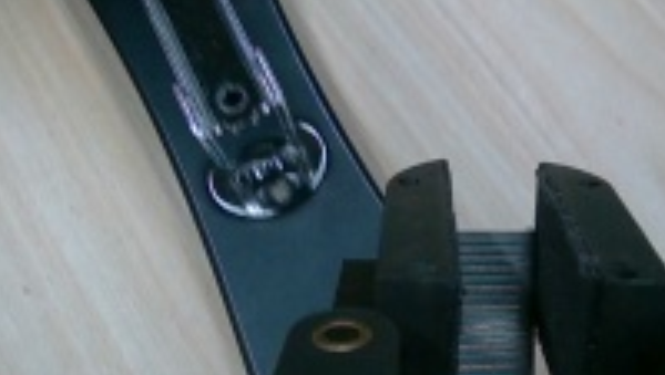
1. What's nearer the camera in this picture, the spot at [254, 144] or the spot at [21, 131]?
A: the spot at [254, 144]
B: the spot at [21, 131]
A
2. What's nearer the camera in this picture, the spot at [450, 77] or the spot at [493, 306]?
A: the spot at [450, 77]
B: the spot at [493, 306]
B
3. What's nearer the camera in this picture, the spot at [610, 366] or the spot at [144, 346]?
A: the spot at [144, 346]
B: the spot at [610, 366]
B
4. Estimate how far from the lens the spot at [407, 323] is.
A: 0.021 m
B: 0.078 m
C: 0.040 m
B
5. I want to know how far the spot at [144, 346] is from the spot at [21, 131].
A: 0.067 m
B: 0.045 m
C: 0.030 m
A
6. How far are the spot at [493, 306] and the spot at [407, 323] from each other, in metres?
0.025 m
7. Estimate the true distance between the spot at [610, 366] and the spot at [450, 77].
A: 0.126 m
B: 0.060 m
A
